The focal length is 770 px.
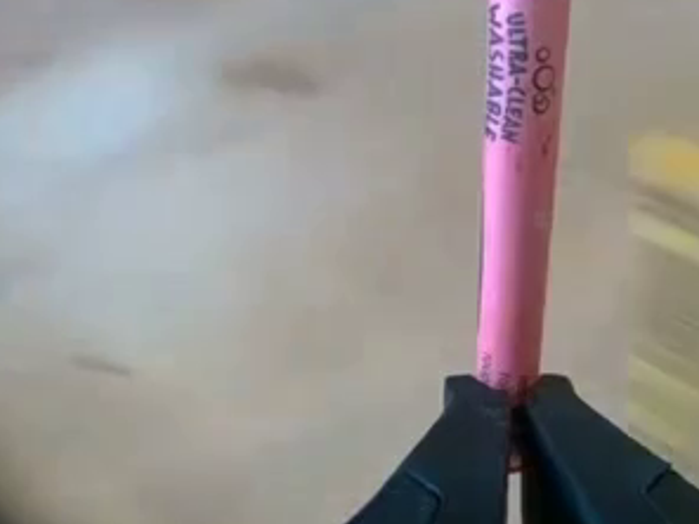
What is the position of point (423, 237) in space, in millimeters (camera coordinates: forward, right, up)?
(154, 15, 5)

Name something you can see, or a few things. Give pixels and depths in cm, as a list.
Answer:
- pink crayon [513,133]: 8.1 cm

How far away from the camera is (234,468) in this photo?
187mm

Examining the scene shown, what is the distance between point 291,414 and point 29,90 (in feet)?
0.280

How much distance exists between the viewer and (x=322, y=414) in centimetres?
17.8

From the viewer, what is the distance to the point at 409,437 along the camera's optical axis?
18.0cm

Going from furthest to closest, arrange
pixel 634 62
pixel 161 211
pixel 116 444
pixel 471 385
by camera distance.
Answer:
pixel 116 444 → pixel 161 211 → pixel 634 62 → pixel 471 385

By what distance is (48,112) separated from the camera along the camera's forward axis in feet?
0.483

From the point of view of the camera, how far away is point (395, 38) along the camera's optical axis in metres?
0.136

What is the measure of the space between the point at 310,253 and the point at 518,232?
0.077 meters

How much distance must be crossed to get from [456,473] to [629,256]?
9.7 centimetres

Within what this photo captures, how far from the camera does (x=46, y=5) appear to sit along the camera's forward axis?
0.138 m

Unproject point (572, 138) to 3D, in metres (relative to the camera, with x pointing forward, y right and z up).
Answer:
(0.142, 0.043, 0.024)

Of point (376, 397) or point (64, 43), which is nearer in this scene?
point (64, 43)

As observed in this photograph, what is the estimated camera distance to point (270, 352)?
0.170 metres

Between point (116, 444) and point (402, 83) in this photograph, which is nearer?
point (402, 83)

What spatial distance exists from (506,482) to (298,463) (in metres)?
0.122

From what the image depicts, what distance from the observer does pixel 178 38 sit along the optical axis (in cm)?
13.9
